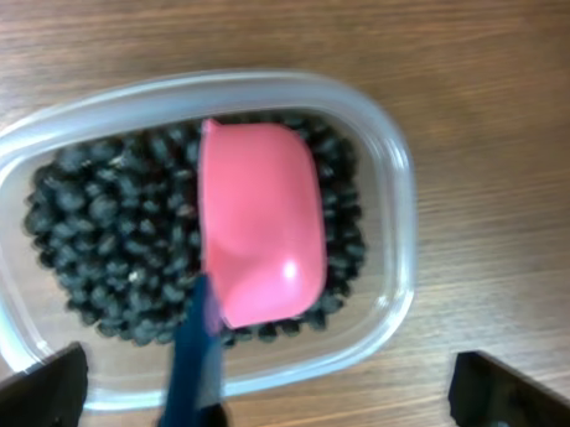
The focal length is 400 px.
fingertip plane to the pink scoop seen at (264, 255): 4.0 centimeters
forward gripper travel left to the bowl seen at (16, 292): 5.3 centimeters
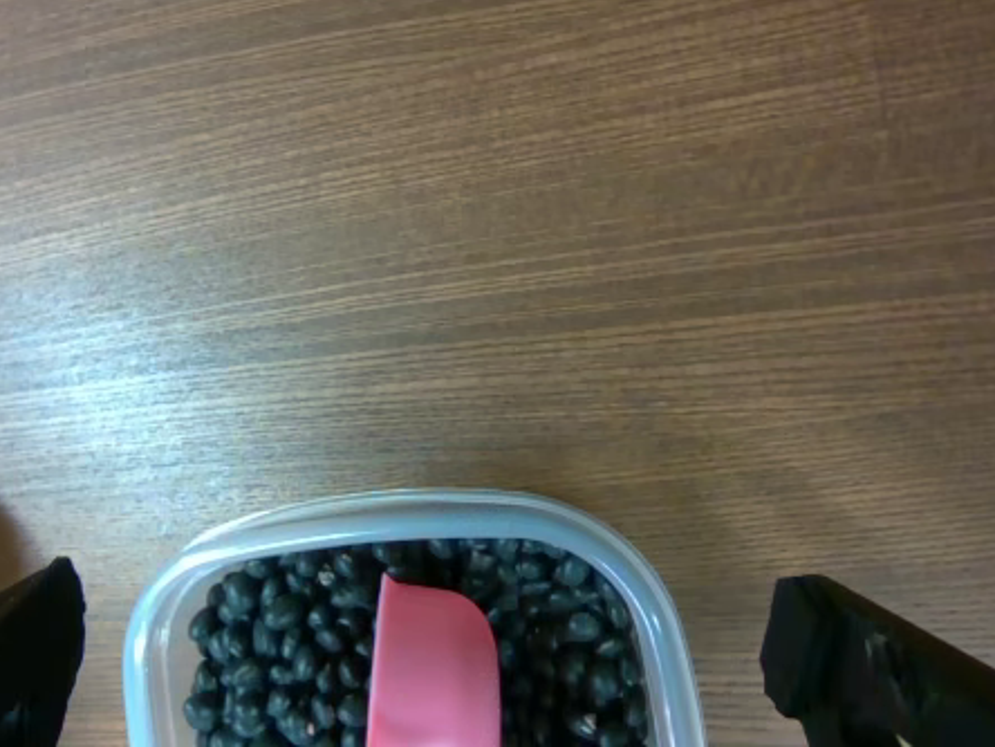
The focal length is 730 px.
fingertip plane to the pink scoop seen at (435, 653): 6.3 centimeters
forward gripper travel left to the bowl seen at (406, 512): 8.6 centimeters
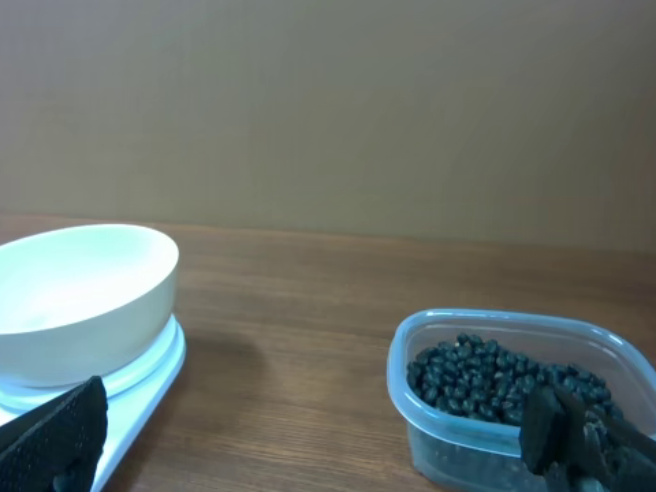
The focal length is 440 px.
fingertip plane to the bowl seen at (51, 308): 25.5 centimeters
